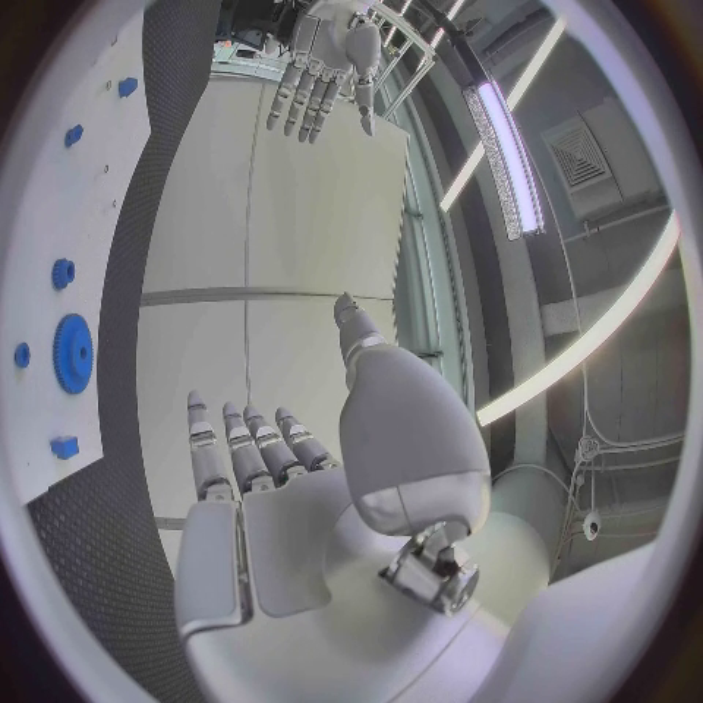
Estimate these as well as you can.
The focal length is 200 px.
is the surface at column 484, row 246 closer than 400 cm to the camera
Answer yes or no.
Yes.
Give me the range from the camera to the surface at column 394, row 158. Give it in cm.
105 cm.
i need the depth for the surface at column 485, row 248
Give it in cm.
166 cm.
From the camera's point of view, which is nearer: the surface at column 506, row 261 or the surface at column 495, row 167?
The surface at column 495, row 167.
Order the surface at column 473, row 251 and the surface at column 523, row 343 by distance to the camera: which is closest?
The surface at column 523, row 343.
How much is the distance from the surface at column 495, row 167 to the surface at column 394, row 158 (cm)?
93 cm.
